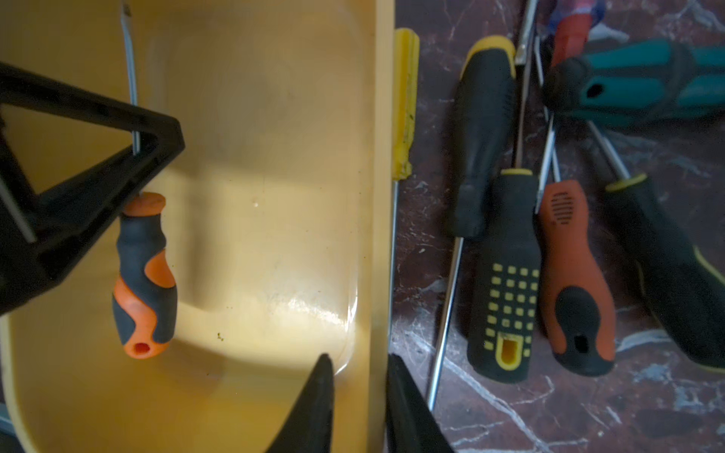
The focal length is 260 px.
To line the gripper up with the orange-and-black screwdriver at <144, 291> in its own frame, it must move 6 millimeters up.
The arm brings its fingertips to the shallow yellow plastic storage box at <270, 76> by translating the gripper 51 millimeters to the left, 93 millimeters up and 102 millimeters forward.
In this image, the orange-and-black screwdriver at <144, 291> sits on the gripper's left.
